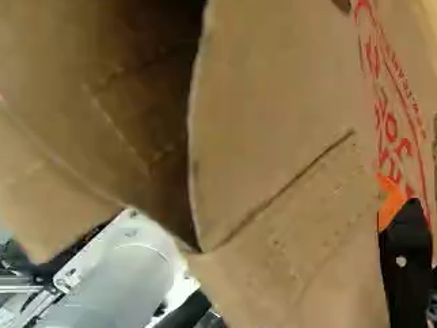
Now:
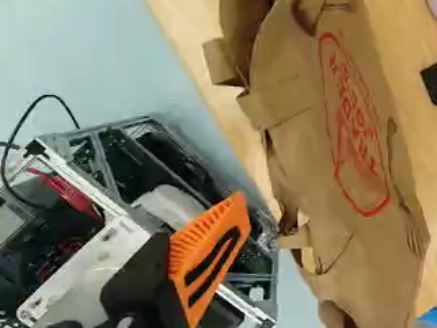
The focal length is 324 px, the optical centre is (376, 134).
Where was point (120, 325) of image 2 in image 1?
on the gripper
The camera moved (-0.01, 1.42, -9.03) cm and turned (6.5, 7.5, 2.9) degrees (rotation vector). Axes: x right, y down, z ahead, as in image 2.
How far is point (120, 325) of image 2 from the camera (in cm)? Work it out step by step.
Match in image 1: it moves with the camera, so can't triangulate
Estimated depth ~ 10.0 cm
